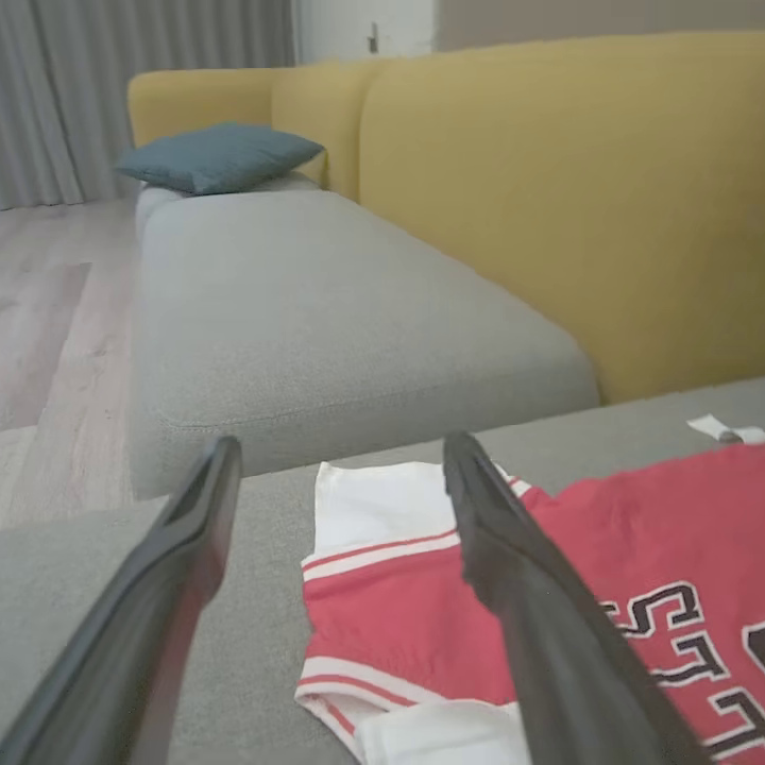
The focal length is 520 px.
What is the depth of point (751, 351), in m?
0.61
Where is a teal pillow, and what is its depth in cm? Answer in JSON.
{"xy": [218, 160], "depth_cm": 144.5}
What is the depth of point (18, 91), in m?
2.84
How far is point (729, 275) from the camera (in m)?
0.55
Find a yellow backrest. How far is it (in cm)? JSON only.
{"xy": [658, 176], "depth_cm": 56.5}
